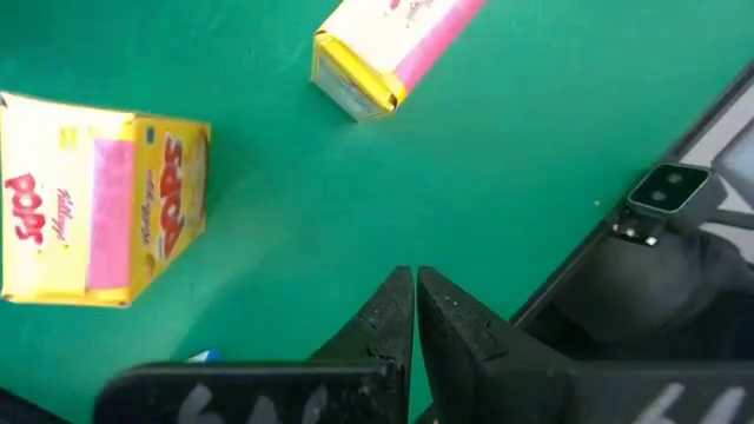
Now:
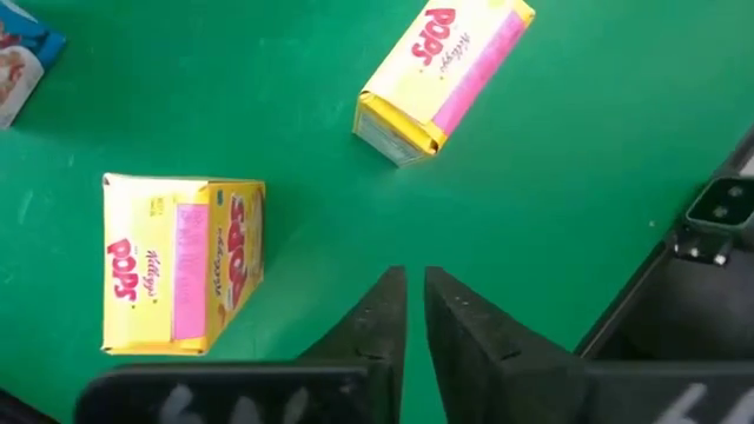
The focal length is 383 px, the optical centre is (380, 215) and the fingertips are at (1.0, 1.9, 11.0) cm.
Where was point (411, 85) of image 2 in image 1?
[374, 29]
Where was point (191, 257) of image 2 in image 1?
[112, 200]
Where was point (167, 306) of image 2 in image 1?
[82, 253]
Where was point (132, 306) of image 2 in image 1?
[38, 251]
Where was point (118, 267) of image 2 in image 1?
[20, 206]
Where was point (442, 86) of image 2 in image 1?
[407, 35]
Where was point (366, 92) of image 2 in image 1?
[323, 32]
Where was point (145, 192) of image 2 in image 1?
[53, 120]
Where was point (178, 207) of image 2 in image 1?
[96, 142]
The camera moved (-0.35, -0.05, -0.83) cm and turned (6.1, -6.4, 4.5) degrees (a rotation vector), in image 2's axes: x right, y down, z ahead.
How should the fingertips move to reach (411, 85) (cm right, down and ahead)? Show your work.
Match in image 1: (374, 29)
Lens distortion: small
With the camera's turn undone = (374, 29) rotated by (-6.1, 6.4, -4.5) degrees = (404, 76)
Shift in y = 76 - 85 = -9 px, too small to triangulate
Estimated depth ~ 14.7 cm
Right of the camera = (x - centre x) * depth / focal length = (411 - 380) * 14.7 / 383 = 1.2 cm
Down from the camera = (y - centre y) * depth / focal length = (85 - 215) * 14.7 / 383 = -5.0 cm
From the fingertips = (right, down, depth) - fingertips = (1.2, -5.0, 14.7) - (1.0, 1.9, 11.0) = (0.2, -6.9, 3.7) cm
Between the fingers? no
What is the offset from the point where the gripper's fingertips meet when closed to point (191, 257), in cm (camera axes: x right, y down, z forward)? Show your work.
Match in image 1: (112, 200)
Lens distortion: small, but the shift is too small to rely on once the turn is undone
Estimated depth ~ 14.9 cm
Right of the camera = (x - centre x) * depth / focal length = (191 - 380) * 14.9 / 383 = -7.4 cm
Down from the camera = (y - centre y) * depth / focal length = (257 - 215) * 14.9 / 383 = 1.6 cm
From the fingertips = (right, down, depth) - fingertips = (-7.4, 1.6, 14.9) - (1.0, 1.9, 11.0) = (-8.4, -0.3, 3.9) cm
Between the fingers? no
